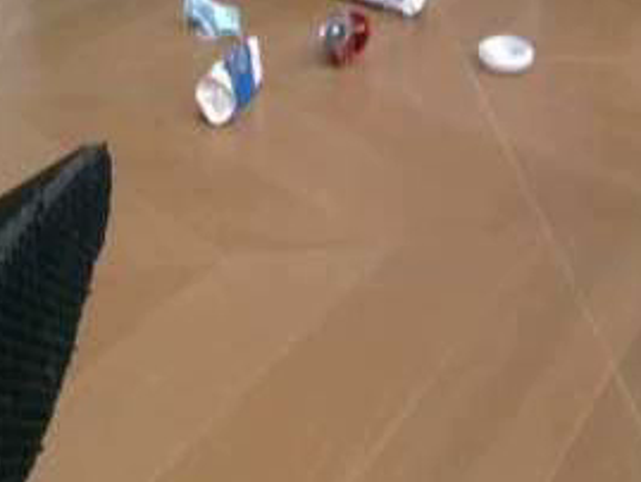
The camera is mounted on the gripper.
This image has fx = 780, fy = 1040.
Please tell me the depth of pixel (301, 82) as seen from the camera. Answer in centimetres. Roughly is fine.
about 123 centimetres
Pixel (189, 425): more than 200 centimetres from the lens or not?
no
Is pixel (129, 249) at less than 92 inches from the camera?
yes
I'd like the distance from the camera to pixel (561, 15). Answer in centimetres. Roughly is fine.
about 142 centimetres
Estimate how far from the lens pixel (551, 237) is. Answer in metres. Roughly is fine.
about 0.95 metres
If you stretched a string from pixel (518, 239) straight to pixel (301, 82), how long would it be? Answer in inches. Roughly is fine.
about 18 inches
